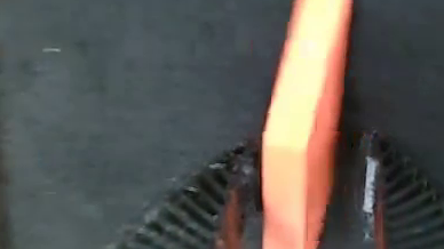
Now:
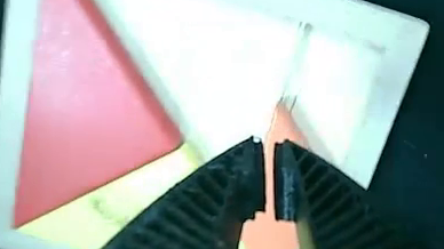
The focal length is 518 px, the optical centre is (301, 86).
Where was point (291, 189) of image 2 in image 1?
on the gripper
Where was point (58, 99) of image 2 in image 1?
out of view
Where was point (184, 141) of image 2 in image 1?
out of view
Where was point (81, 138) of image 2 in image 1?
out of view
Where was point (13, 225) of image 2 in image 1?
out of view
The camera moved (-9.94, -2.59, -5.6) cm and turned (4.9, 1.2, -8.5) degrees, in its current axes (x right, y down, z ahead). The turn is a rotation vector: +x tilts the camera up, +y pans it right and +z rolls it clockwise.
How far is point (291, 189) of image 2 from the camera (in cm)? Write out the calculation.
In image 1: it moves with the camera, so can't triangulate
Estimated depth ≈ 11.7 cm
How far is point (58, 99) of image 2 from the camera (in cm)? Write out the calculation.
In image 1: out of view, so can't triangulate
Estimated depth ≈ 17.0 cm
